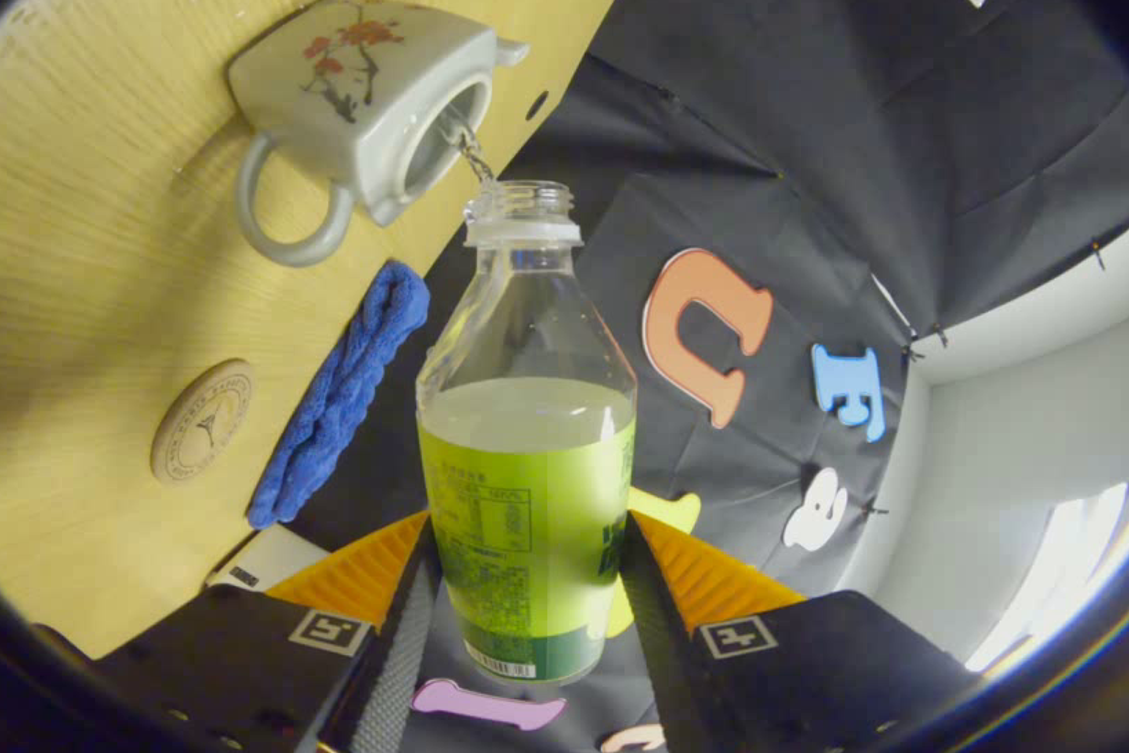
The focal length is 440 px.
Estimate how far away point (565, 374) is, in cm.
10.7
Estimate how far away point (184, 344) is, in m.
0.185
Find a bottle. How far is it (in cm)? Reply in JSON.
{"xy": [527, 378], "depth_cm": 10.6}
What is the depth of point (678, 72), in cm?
86.6
